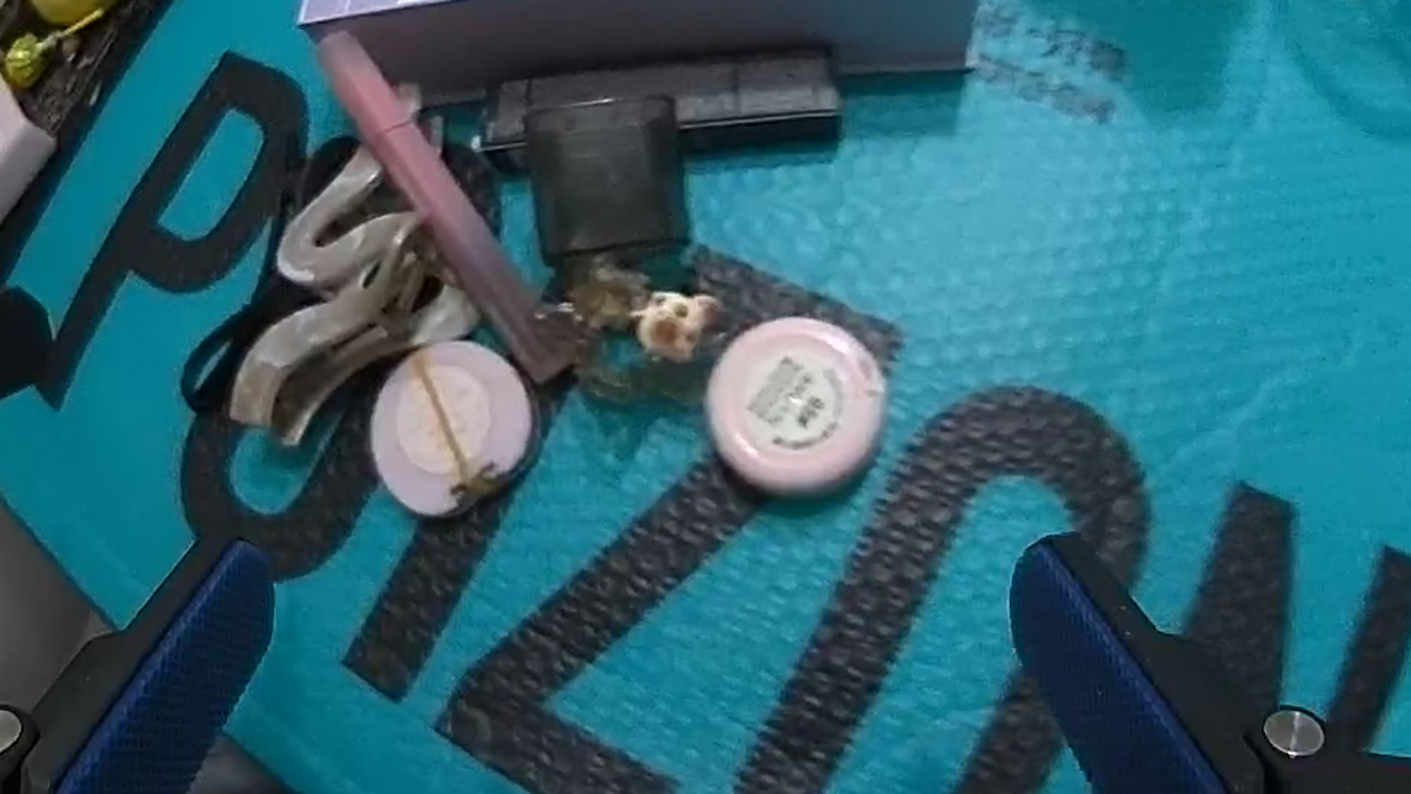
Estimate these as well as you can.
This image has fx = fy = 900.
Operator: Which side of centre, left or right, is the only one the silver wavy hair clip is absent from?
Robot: right
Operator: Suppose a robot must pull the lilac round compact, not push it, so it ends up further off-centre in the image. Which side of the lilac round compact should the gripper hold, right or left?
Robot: left
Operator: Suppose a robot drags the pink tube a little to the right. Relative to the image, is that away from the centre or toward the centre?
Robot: toward the centre
